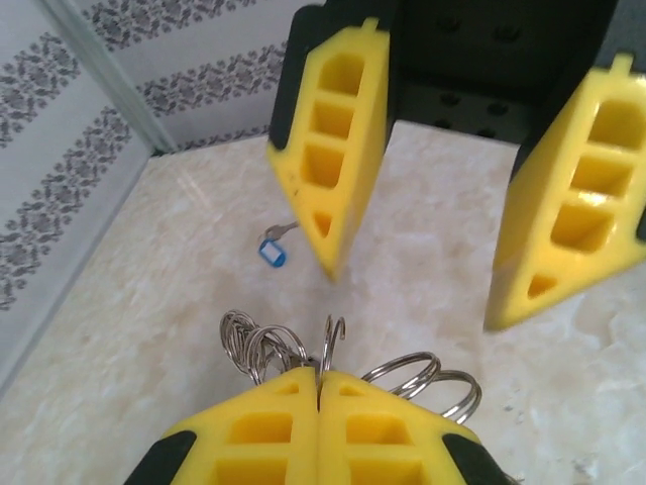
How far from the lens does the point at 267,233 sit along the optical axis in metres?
0.506

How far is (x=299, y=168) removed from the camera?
10.2cm

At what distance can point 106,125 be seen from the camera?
0.705 m

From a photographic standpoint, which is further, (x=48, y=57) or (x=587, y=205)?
(x=48, y=57)

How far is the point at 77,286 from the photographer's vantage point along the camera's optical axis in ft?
1.870

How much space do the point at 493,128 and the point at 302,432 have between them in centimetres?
12.6

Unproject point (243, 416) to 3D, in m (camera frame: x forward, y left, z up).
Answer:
(0.070, 0.013, -0.030)

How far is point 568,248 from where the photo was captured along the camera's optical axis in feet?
0.328

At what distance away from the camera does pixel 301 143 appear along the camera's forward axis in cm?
10.2

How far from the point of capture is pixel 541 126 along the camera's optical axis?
0.115 meters

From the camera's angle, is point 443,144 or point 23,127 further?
point 23,127

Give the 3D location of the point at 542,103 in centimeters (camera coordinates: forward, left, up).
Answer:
(12.3, -7.1, 4.5)

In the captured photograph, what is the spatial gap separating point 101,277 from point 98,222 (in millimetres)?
139

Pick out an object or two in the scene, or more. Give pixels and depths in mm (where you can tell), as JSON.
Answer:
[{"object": "table", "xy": [152, 333], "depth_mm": 462}, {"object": "keyring", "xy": [330, 345]}]

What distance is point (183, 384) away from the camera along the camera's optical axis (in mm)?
405

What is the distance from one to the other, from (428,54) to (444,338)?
10.75 inches

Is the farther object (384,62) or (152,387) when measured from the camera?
(152,387)

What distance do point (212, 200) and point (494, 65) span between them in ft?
1.709
